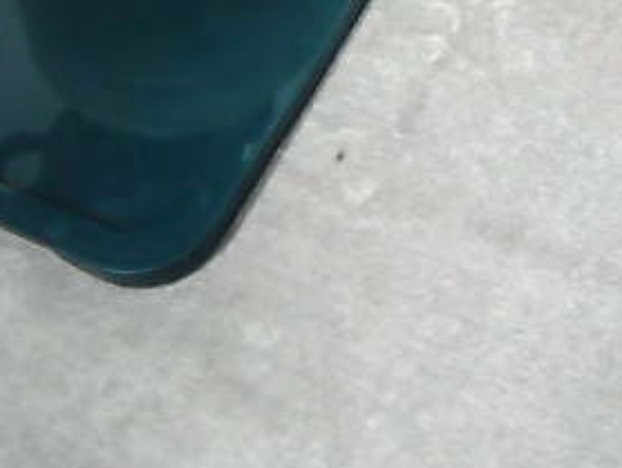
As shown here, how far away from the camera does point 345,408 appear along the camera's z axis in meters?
0.27

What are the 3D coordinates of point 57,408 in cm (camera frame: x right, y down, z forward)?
(-6.8, 4.7, 27.8)

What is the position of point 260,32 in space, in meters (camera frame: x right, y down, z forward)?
(-0.015, -0.062, 0.319)

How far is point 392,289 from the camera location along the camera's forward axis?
278 mm

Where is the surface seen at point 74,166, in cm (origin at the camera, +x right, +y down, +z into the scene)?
(-6.9, -1.9, 30.7)

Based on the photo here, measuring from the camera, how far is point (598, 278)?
27.0 cm

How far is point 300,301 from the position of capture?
0.28 meters

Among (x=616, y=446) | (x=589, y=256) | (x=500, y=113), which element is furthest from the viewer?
(x=500, y=113)

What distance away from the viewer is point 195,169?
0.984ft

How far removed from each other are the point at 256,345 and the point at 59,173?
81 millimetres

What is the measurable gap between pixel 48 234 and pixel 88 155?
0.093 ft

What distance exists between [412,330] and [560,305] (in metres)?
0.04

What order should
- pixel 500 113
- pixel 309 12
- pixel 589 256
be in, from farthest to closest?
pixel 309 12
pixel 500 113
pixel 589 256

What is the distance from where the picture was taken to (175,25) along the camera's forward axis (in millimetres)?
326

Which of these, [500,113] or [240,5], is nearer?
[500,113]

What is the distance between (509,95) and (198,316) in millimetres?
112

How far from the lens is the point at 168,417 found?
0.892ft

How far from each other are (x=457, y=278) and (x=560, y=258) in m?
0.03

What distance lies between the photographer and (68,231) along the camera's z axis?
0.29 m

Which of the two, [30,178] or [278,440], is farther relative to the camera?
[30,178]

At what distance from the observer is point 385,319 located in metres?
0.28

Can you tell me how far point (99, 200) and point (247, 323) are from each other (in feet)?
0.19

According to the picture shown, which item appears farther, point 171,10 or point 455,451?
point 171,10
